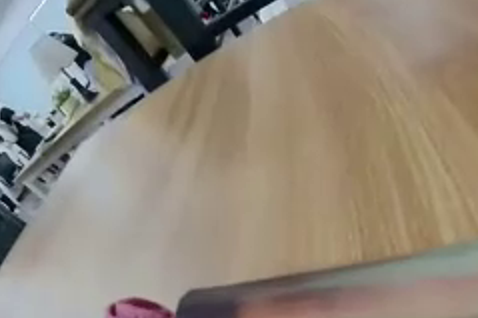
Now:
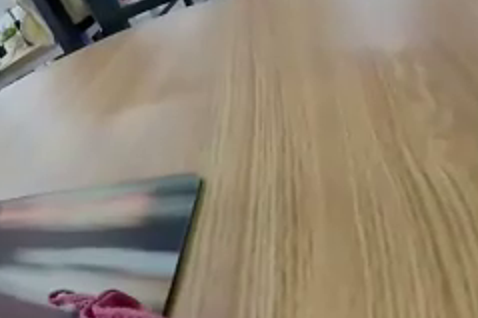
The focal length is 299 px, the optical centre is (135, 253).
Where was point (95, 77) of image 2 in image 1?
[245, 89]
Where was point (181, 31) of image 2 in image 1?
[335, 19]
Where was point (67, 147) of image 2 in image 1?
[307, 182]
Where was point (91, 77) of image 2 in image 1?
[235, 91]
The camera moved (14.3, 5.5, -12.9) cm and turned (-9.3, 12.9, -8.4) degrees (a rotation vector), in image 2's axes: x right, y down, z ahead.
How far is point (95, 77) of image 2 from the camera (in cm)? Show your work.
Same point in image 1: (245, 89)
Lens distortion: too large to triangulate
Depth: about 41.0 cm
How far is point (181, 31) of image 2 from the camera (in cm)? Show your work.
Same point in image 1: (335, 19)
Lens distortion: too large to triangulate
Depth: about 38.9 cm
